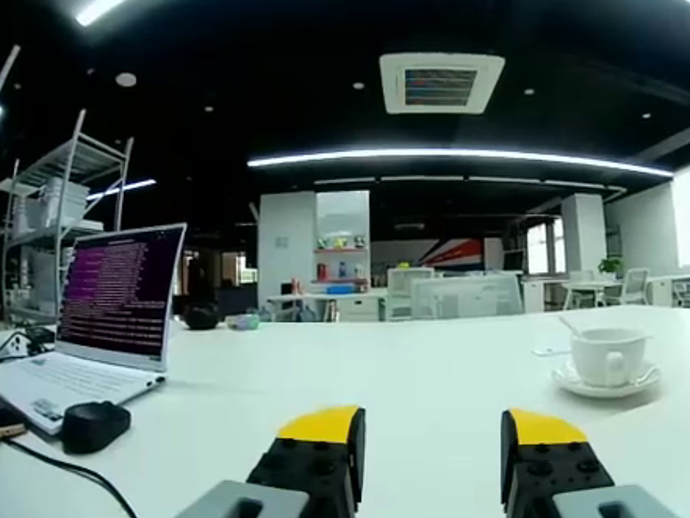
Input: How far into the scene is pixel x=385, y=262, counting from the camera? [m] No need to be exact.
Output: 5.3 m.
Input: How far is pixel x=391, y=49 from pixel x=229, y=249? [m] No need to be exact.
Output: 4.5 m.
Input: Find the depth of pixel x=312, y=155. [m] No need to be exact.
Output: 4.1 m.
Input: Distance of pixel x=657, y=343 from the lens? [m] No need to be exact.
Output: 0.4 m.
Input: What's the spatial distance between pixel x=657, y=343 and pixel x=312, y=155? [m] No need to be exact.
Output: 4.1 m.
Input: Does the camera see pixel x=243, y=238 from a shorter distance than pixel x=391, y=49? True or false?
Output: False.
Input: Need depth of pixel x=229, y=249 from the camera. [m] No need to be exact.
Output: 5.6 m.
